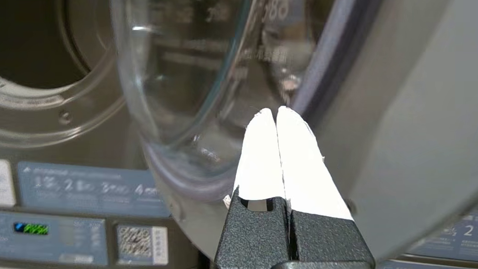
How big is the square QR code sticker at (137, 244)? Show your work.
Actual span ≈ 9.8 cm
Opposite edges: (118, 244), (167, 246)
Apparent span = √((167 - 118)² + (246 - 244)²) = 49 px
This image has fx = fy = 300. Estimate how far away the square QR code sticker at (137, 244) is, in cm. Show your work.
Distance = focal length × actual span / apparent span = 300 × 9.8 / 49 = 60.0 cm
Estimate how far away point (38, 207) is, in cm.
56.9
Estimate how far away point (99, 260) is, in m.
0.599
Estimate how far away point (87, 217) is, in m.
0.573
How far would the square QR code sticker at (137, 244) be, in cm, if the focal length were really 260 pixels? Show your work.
Distance = focal length × actual span / apparent span = 260 × 9.8 / 49 = 52.0 cm
